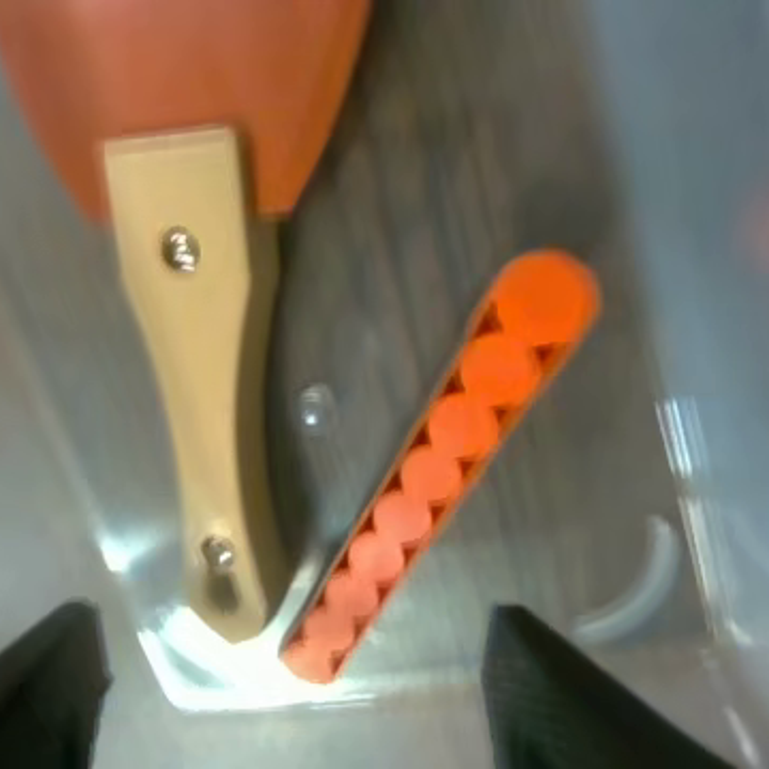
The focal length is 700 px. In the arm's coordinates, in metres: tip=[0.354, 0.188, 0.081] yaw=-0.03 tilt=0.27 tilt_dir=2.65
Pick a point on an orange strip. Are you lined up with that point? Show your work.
Orange strip: pixel (443, 462)
Where the gripper would land: (372, 417)
Offset right in the image ≈ 0.019 m
Offset up in the image ≈ 0.001 m
Image right, in the arm's axes = (cos(yaw), sin(yaw)) = (cos(-0.03), sin(-0.03)) = (1.000, -0.030)
Image up, in the arm's axes = (-sin(yaw), cos(yaw)) = (0.030, 1.000)
Move = offset right × image right + offset up × image up = 0.019 × (1.000, -0.030) + 0.001 × (0.030, 1.000) = (0.019, 0.000) m
New position = tip + move = (0.354, 0.188) + (0.019, 0.000) = (0.373, 0.188) m
Distance to move = √(0.019² + 0.000²) = 0.019 m
Lined up (within 0.02 m)? 0.019 < 0.02, so yes
